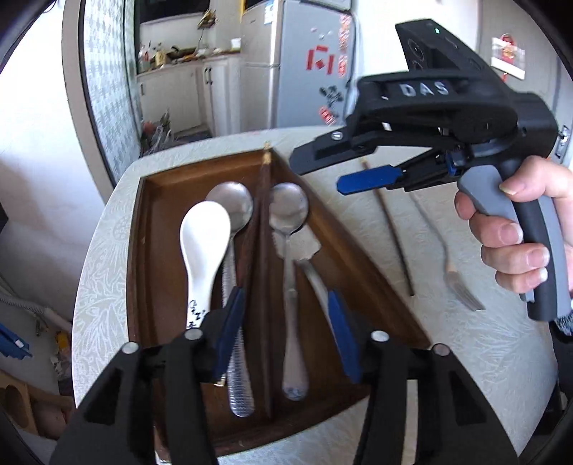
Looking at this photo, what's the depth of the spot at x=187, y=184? That's 243 mm.
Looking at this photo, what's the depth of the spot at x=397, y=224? That's 229 mm.
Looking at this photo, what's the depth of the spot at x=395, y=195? That's 269 mm.
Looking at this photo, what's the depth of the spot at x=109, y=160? That's 640 mm.
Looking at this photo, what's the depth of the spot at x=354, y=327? That's 82 mm.
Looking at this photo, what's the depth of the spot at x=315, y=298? That's 155 mm.
